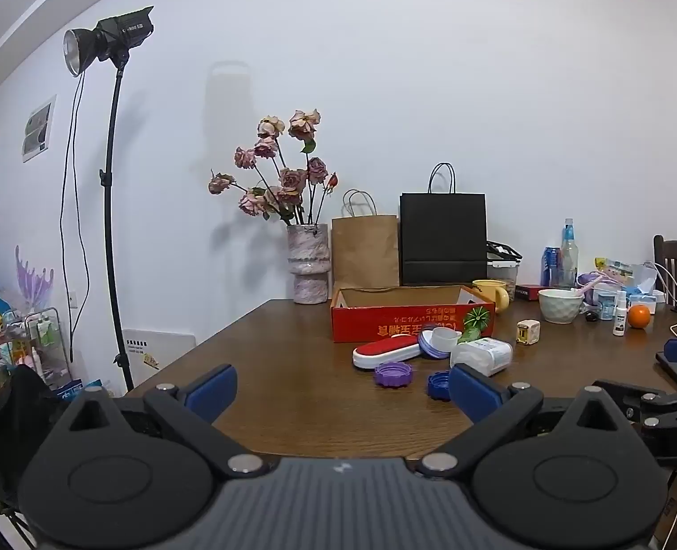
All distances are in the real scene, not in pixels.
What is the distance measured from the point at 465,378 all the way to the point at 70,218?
182.7 cm

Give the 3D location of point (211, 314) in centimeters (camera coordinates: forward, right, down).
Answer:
(118.6, -47.9, 14.6)

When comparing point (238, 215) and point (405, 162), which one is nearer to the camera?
point (405, 162)

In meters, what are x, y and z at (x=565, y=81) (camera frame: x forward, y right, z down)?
(0.879, 0.852, -0.743)

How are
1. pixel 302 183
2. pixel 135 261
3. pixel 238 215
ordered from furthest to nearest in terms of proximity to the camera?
pixel 135 261 → pixel 238 215 → pixel 302 183

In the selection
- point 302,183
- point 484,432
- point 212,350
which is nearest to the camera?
point 484,432

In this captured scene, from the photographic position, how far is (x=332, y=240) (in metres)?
1.051

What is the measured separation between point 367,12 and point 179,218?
42.00 inches

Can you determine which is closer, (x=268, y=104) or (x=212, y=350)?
(x=212, y=350)

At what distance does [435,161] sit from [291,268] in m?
0.574

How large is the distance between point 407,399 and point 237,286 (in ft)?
2.916

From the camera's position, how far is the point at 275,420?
14.27 inches

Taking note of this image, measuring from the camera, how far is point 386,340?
1.802 feet

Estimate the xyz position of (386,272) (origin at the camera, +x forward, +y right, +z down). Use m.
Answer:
(0.988, 0.143, -0.006)

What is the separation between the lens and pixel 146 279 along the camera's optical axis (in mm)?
1213

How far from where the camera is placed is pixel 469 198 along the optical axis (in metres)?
0.900

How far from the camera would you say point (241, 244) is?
113.4 cm

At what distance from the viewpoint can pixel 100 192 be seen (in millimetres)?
1199

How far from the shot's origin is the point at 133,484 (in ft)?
0.143

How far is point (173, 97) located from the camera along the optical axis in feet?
3.611

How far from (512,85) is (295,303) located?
107.3 cm

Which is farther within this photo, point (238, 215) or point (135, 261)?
point (135, 261)

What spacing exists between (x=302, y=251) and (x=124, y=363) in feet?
2.235
